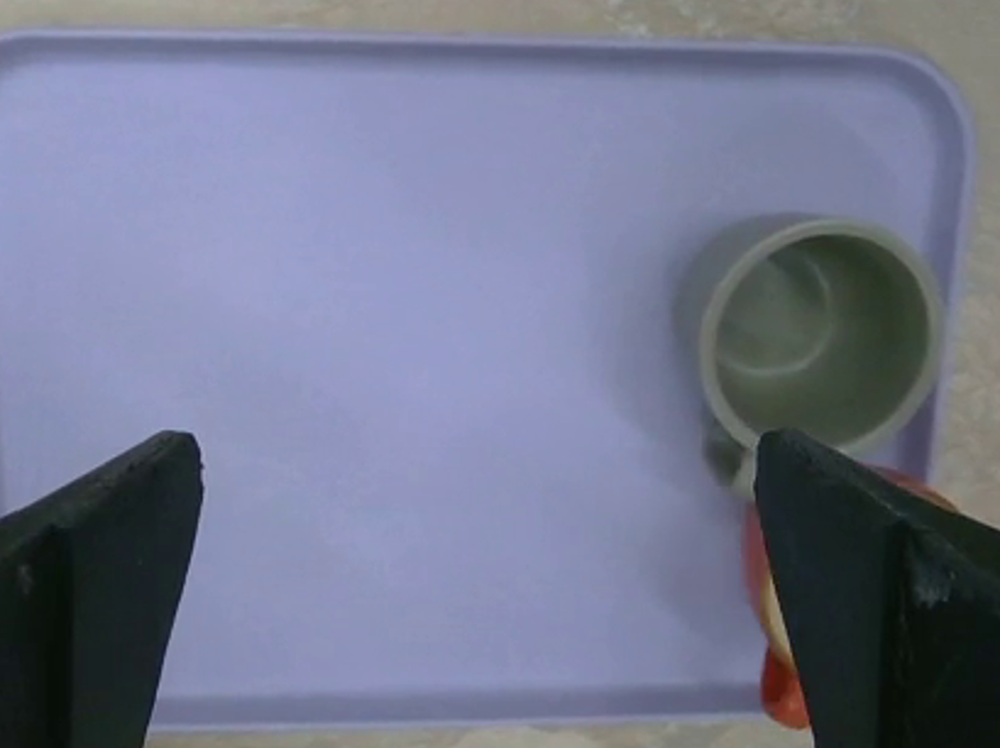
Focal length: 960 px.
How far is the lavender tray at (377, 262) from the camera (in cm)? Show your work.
Physical size ~ 22.4 cm
Edges: (448, 40), (448, 722)
Size in pixels = 722 - 40 = 682 px
Distance = focal length * physical size / size in pixels = 960 * 22.4 / 682 = 31.5 cm
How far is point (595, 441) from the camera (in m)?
0.31
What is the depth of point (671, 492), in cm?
31.8
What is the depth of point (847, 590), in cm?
11.1
